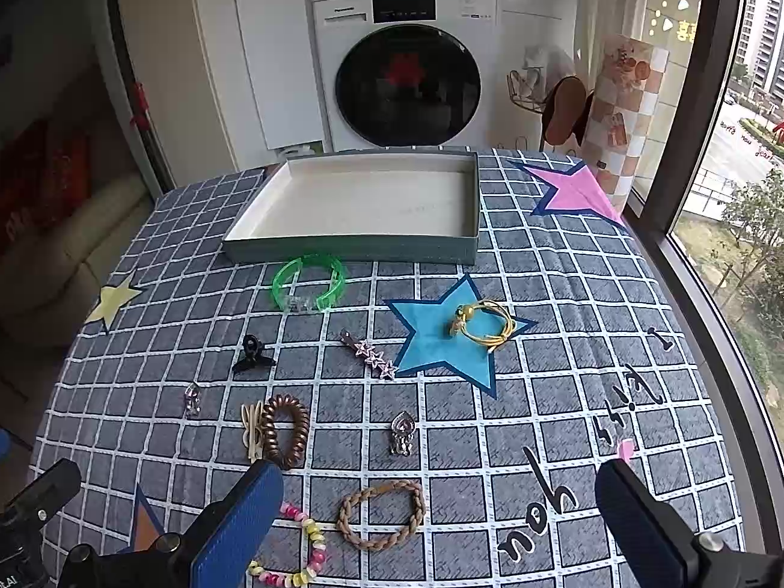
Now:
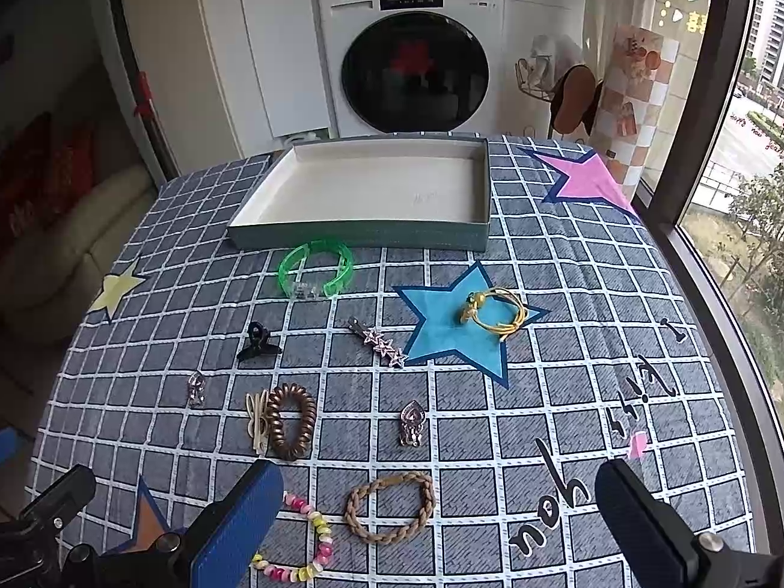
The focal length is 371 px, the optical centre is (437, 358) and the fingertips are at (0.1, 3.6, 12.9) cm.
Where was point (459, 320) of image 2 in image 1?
[448, 332]
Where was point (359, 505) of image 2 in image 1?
[351, 512]
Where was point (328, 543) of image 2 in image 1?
[321, 550]
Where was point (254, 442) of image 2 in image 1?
[249, 451]
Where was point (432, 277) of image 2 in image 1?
[422, 290]
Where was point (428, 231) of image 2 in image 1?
[419, 245]
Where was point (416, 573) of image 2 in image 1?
[407, 578]
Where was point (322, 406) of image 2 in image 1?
[315, 416]
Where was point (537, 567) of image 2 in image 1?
[526, 572]
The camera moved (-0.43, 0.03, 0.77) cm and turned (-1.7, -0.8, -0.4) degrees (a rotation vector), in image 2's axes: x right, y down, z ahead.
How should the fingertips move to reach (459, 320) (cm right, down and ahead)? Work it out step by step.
Same point in image 1: (448, 332)
Lens distortion: small
With the camera's turn undone = (448, 332) rotated by (1.7, 0.8, 0.4) degrees = (453, 321)
Parallax in x = 453 - 459 = -6 px, too small to triangulate
Depth by eye ≈ 31.4 cm
Right of the camera = (x - centre x) · depth / focal length = (459 - 437) · 31.4 / 371 = 1.9 cm
Down from the camera = (y - centre y) · depth / focal length = (320 - 358) · 31.4 / 371 = -3.2 cm
Offset = (right, down, depth) - fingertips = (1.9, -3.2, 31.4) - (0.1, 3.6, 12.9) = (1.8, -6.8, 18.5) cm
If I closed now, would that point be between the fingertips? no
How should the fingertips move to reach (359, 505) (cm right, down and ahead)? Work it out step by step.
Same point in image 1: (351, 512)
Lens distortion: small
With the camera's turn undone = (351, 512) rotated by (1.7, 0.8, 0.4) degrees = (356, 498)
Parallax in y = 498 - 505 = -7 px, too small to triangulate
Depth by eye ≈ 23.3 cm
Right of the camera ≈ -5.3 cm
Down from the camera ≈ 9.9 cm
Offset = (right, down, depth) - fingertips = (-5.3, 9.9, 23.3) - (0.1, 3.6, 12.9) = (-5.4, 6.3, 10.4) cm
If I closed now, would that point be between the fingertips? no
